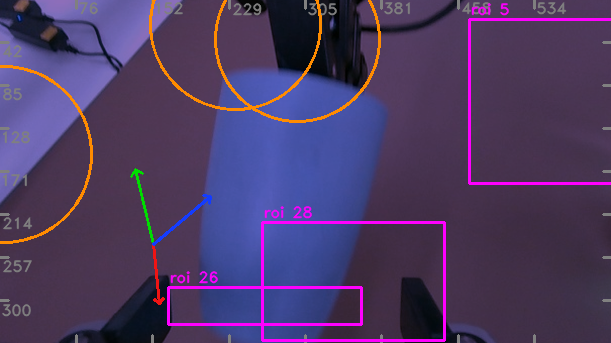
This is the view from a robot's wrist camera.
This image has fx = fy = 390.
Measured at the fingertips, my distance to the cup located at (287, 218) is 4.4 centimeters.
